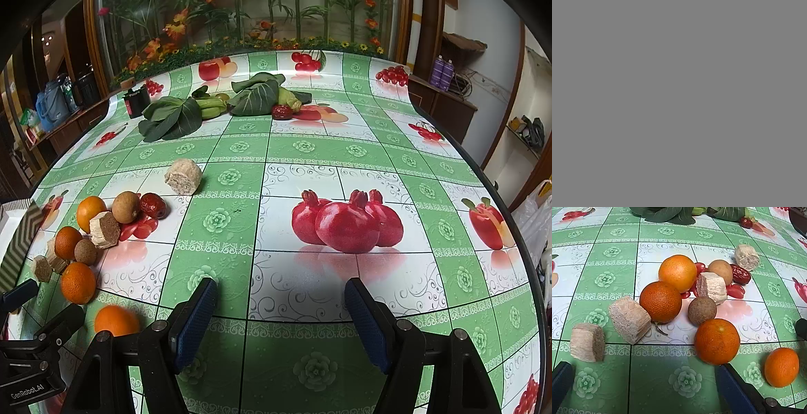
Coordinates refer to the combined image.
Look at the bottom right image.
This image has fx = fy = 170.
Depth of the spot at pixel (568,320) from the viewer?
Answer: approximately 122 millimetres
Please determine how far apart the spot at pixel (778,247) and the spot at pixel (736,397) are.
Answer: approximately 311 millimetres
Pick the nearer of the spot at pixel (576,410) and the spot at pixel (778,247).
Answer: the spot at pixel (576,410)
